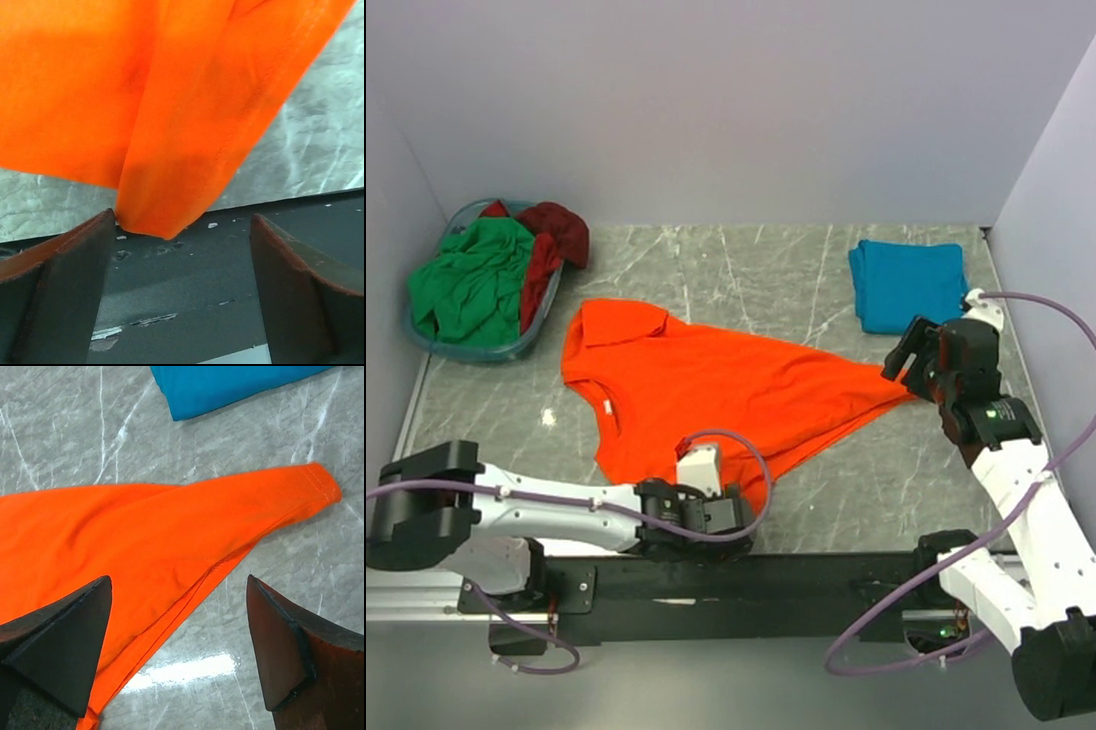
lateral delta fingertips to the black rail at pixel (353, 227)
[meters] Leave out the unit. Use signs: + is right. 0.115
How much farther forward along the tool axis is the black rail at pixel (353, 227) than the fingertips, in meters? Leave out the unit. 0.031
